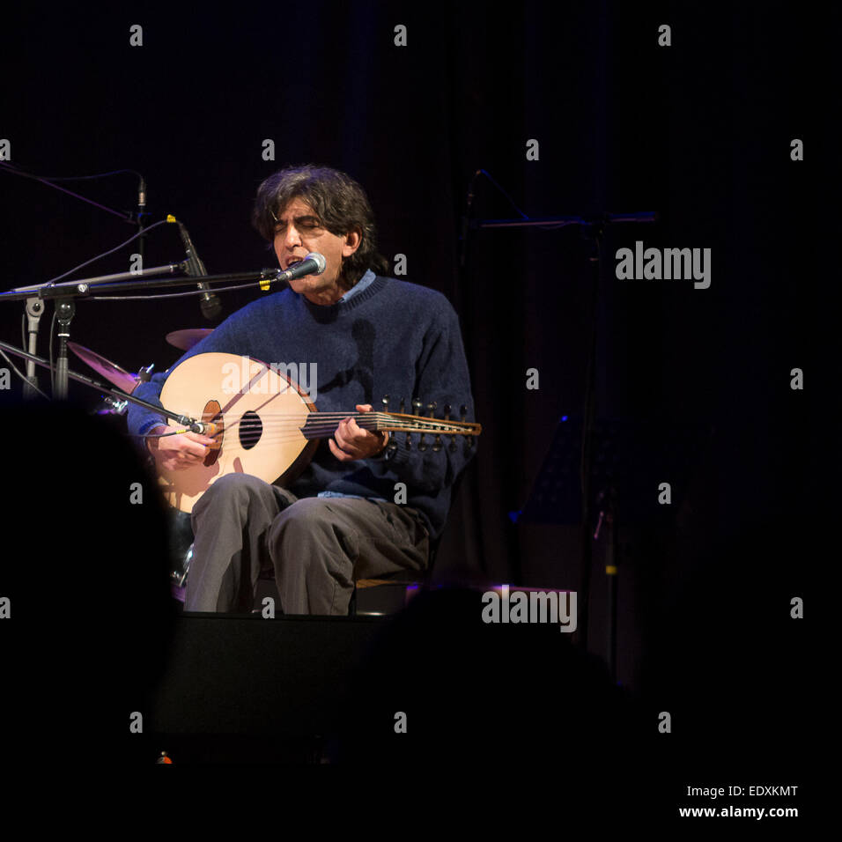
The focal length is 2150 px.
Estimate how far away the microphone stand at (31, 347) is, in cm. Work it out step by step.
Opposite edges: (34, 297), (32, 395)
Physical size across the view ≈ 26.8 cm
Size in pixels = √((34 - 32)² + (395 - 297)²) = 98 px
Depth = focal length × physical size / size in pixels = 2150 × 26.8 / 98 = 588.0 cm
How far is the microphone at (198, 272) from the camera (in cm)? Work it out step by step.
Opposite edges: (178, 220), (216, 319)
Physical size across the view ≈ 30.1 cm
Size in pixels = √((216 - 178)² + (319 - 220)²) = 106 px
Depth = focal length × physical size / size in pixels = 2150 × 30.1 / 106 = 610.5 cm
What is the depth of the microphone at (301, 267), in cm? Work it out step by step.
Opposite edges: (276, 275), (326, 263)
Physical size across the view ≈ 10.6 cm
Size in pixels = √((326 - 276)² + (275 - 263)²) = 51 px
Depth = focal length × physical size / size in pixels = 2150 × 10.6 / 51 = 446.9 cm
